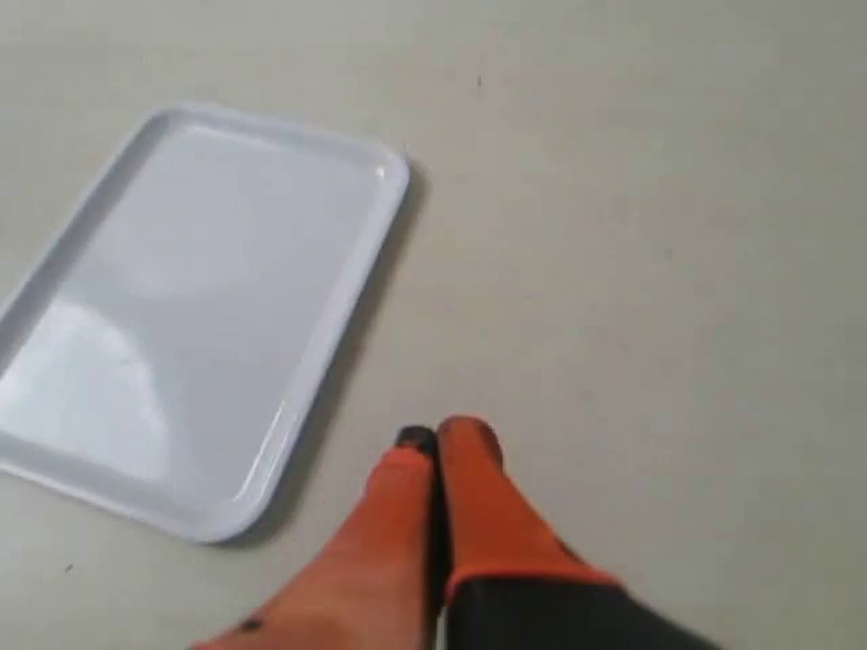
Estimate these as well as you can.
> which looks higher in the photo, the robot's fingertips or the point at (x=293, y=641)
the robot's fingertips
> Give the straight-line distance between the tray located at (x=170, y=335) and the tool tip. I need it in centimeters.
30.9 centimeters
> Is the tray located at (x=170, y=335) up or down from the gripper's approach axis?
down
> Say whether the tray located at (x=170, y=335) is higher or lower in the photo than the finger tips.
higher
